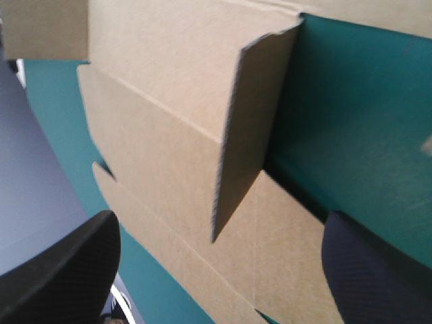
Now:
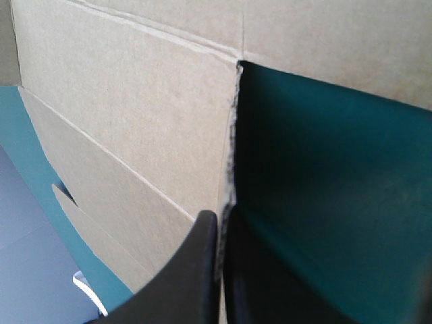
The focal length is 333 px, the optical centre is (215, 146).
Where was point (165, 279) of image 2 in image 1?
on the gripper
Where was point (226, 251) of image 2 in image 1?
on the gripper
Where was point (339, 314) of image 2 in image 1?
on the gripper
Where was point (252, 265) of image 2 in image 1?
on the gripper
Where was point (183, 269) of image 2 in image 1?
on the gripper
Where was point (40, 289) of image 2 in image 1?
hidden
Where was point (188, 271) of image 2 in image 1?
on the gripper
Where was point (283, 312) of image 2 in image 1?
on the gripper
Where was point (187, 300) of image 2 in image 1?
on the gripper
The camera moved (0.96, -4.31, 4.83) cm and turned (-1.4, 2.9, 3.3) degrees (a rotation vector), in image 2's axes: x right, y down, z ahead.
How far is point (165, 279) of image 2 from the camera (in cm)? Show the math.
Same point in image 1: it moves with the camera, so can't triangulate
Estimated depth ≈ 7.6 cm
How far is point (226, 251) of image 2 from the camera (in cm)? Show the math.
Same point in image 1: it moves with the camera, so can't triangulate
Estimated depth ≈ 9.8 cm
